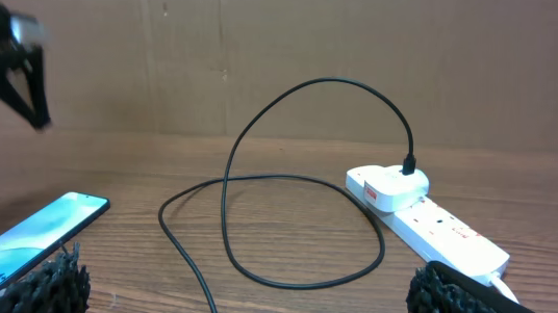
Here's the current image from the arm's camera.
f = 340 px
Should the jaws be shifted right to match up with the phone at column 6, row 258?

No.

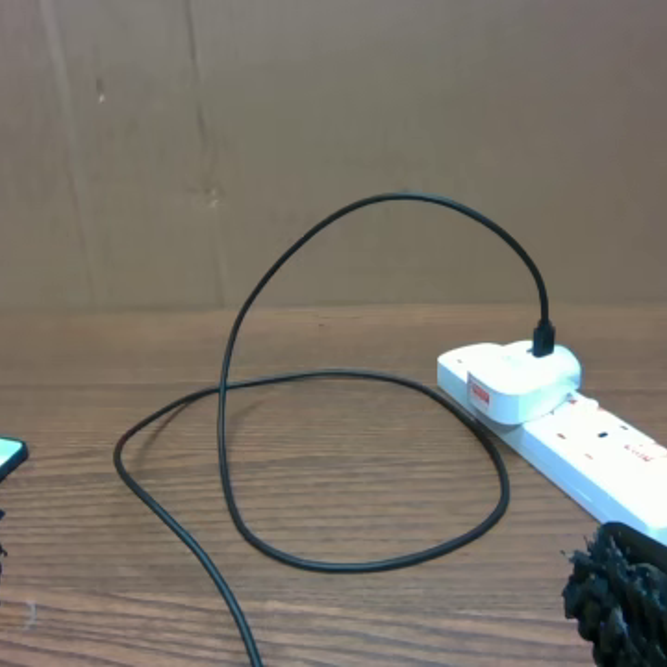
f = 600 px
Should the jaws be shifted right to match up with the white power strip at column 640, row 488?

Yes.

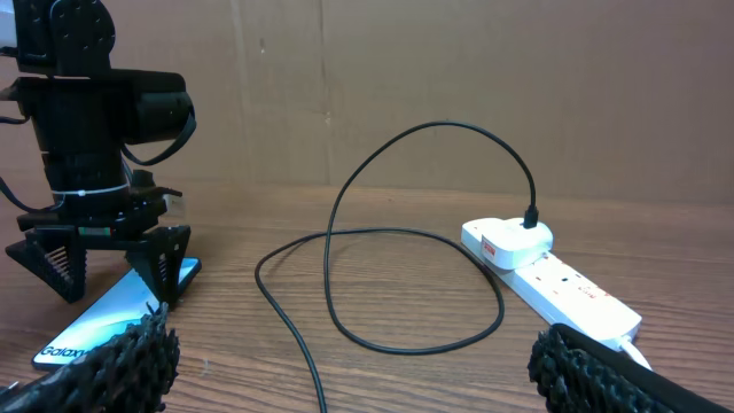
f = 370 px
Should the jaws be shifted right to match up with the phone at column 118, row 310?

No.

